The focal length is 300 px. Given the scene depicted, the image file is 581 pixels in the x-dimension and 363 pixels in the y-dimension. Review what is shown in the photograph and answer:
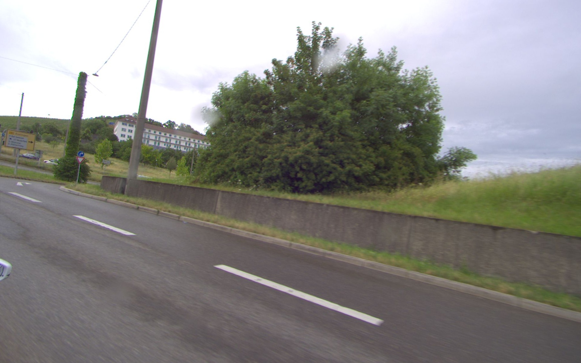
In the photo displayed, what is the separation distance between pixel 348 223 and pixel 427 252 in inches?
91.0

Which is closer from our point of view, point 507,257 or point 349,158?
point 507,257

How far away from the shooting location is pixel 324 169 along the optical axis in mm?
12571

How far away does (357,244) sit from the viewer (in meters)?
8.85

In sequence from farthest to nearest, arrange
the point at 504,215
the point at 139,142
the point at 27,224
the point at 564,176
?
the point at 139,142
the point at 564,176
the point at 504,215
the point at 27,224

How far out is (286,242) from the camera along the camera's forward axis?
8.69 m

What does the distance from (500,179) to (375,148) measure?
5.20m

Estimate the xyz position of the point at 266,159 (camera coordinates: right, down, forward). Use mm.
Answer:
(-1091, -1240, 12895)

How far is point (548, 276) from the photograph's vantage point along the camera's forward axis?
6.49 metres

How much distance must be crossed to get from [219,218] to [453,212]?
7.87m

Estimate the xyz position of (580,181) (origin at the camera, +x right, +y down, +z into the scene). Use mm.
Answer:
(8731, -232, 9016)

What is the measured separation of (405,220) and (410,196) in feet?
10.9

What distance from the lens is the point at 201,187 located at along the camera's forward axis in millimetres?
13570

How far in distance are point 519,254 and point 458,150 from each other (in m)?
11.1

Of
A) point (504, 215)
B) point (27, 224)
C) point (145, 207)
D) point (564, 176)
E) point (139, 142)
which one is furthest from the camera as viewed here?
point (139, 142)

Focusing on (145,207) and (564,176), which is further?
(145,207)

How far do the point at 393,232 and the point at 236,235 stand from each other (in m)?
4.75

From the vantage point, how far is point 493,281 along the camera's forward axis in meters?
6.42

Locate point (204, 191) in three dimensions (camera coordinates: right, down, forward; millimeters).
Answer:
(-3725, 61, 12776)

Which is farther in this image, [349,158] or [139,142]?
[139,142]

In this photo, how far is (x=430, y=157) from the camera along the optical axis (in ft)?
58.1

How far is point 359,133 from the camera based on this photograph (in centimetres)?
1424

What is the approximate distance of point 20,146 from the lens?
26.6 meters
